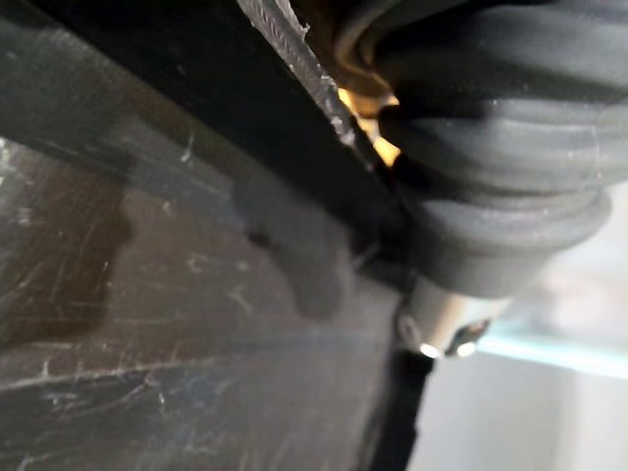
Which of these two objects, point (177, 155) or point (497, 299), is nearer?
point (177, 155)

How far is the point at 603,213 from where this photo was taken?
101mm

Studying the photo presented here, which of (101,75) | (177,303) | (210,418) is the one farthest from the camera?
(210,418)

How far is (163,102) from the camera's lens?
7.0cm

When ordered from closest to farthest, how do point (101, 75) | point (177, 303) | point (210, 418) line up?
point (101, 75)
point (177, 303)
point (210, 418)

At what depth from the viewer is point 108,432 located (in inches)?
2.91

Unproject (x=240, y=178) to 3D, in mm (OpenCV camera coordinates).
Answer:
(-25, -20, 89)

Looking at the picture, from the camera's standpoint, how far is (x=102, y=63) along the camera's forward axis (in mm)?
60

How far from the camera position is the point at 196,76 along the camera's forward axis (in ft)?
0.213

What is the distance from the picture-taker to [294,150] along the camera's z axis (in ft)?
0.286

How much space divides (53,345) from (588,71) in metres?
0.134

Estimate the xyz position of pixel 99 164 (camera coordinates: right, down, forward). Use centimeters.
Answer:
(-4.8, -1.7, 6.3)

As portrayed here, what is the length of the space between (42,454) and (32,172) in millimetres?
60

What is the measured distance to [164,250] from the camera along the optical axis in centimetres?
7.8

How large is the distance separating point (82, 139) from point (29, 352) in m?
0.045

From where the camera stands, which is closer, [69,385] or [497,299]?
[69,385]

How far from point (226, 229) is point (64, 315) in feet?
0.139

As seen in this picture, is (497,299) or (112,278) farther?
(497,299)

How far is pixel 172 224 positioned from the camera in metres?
0.078

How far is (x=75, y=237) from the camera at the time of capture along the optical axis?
0.206 feet

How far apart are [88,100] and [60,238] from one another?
0.029 m

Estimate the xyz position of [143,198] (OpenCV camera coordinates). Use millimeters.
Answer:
(-43, -11, 71)

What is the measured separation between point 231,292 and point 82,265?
0.052 m
